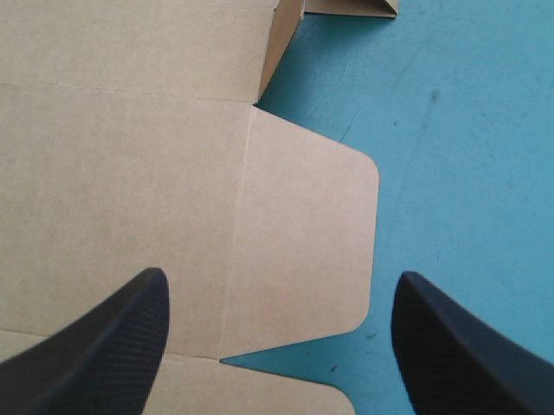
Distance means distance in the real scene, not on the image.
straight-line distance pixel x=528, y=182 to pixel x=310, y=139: 162 mm
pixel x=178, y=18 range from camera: 365 mm
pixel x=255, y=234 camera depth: 315 mm
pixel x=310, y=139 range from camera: 332 mm
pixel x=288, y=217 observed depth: 317 mm
